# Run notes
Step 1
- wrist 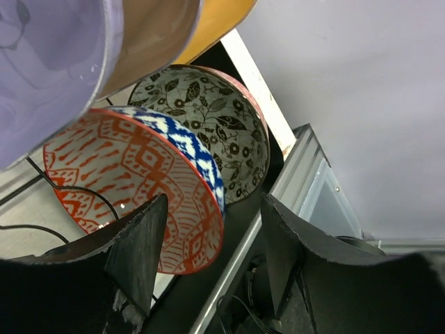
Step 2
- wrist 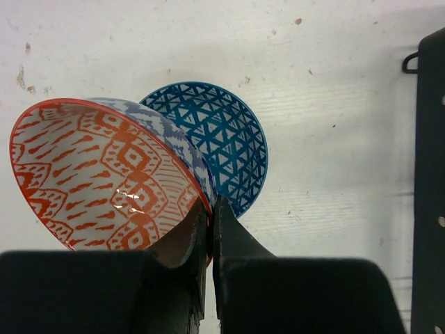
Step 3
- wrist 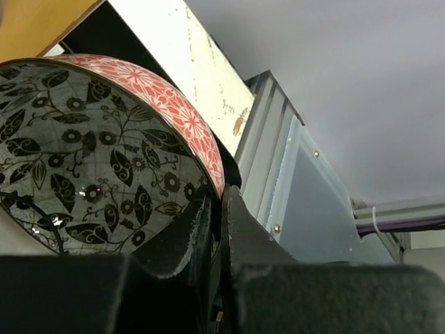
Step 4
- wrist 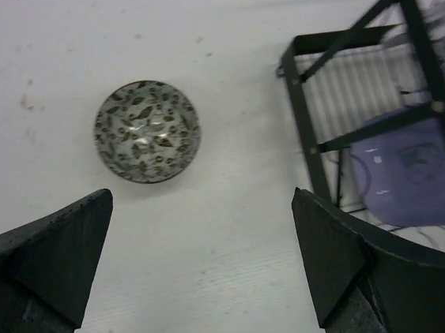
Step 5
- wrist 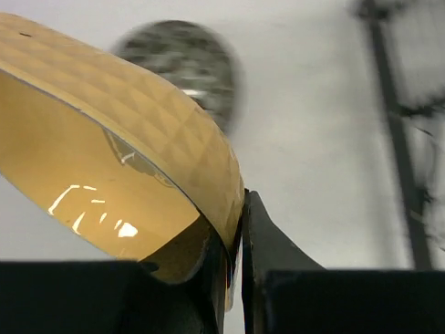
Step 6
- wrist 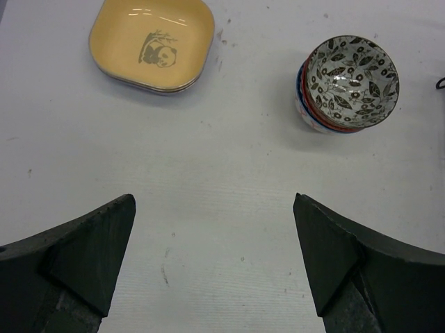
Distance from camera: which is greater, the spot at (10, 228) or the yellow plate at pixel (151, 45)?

The yellow plate at pixel (151, 45)

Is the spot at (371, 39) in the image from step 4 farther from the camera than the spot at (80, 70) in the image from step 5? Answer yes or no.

Yes

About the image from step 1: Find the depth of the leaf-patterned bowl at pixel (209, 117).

0.23 meters

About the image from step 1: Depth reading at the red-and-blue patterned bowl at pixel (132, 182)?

0.20 meters

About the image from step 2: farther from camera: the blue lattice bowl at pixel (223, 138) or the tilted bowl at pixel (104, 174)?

The blue lattice bowl

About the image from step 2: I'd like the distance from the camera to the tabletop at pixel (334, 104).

0.26 meters

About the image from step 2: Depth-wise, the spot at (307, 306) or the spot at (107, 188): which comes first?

The spot at (307, 306)

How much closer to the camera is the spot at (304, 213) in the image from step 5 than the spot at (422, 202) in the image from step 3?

0.13 meters

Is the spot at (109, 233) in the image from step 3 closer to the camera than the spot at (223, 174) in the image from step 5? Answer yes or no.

No

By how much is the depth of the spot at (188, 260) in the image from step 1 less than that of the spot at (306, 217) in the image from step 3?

0.26 meters

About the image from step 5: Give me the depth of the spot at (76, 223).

0.19 meters

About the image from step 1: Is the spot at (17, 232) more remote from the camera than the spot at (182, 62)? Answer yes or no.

No

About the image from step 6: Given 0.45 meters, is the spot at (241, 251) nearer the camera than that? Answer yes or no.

Yes

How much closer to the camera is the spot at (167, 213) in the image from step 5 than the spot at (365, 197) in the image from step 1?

0.34 meters

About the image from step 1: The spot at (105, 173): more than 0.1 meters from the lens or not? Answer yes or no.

Yes

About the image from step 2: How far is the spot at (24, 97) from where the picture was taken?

0.26 meters

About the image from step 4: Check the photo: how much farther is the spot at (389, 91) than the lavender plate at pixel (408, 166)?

0.07 meters

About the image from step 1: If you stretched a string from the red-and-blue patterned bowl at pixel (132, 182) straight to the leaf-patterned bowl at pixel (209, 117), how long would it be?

0.08 meters

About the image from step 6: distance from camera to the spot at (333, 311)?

0.10 meters

